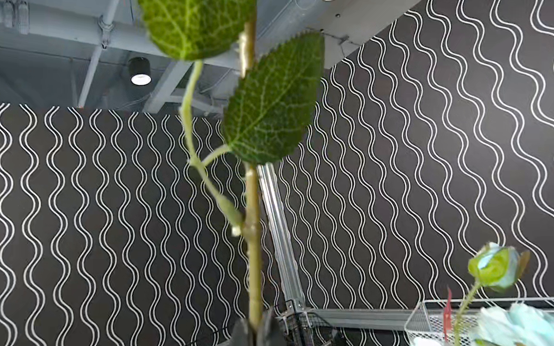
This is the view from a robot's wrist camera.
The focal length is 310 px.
1. From the camera, how far is the surface at column 486, row 338? Round it.
23 centimetres
2. What's the camera's distance to the surface at column 370, row 141? Round it.
72 centimetres
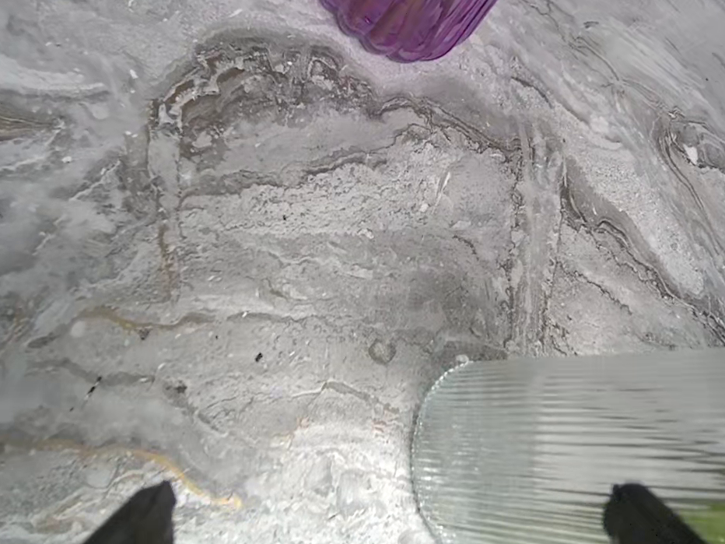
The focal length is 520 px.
3. From the camera, how far is the surface at column 124, row 140? Round it.
21 centimetres
4. What's the camera's distance to the surface at column 586, row 442? Round it.
18 centimetres
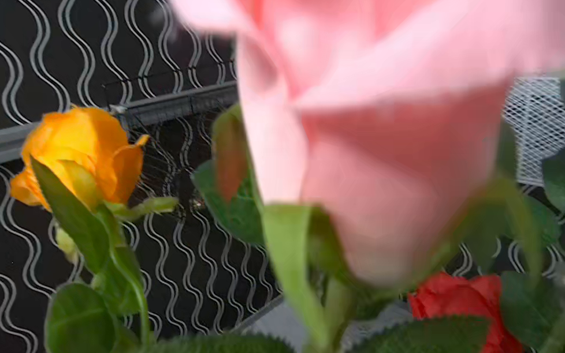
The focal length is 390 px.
5. From the camera, how far is the surface at column 188, row 216? Round it.
67 centimetres
6. What's the camera's distance to the surface at column 85, row 74? Round it.
52 centimetres
